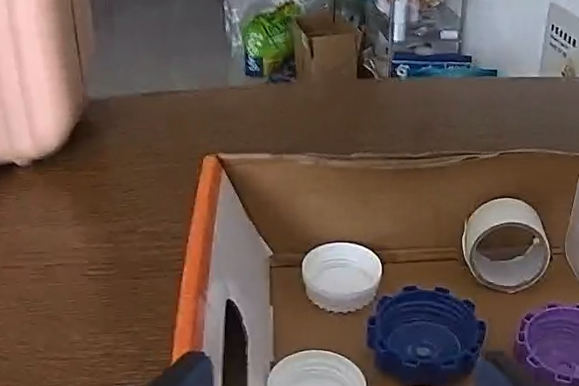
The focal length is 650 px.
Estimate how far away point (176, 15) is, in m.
3.248
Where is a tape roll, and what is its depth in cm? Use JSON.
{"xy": [503, 237], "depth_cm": 33.3}
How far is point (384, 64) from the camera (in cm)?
205.7
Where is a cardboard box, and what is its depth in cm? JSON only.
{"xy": [323, 40], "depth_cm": 217.2}
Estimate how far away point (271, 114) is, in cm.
50.5
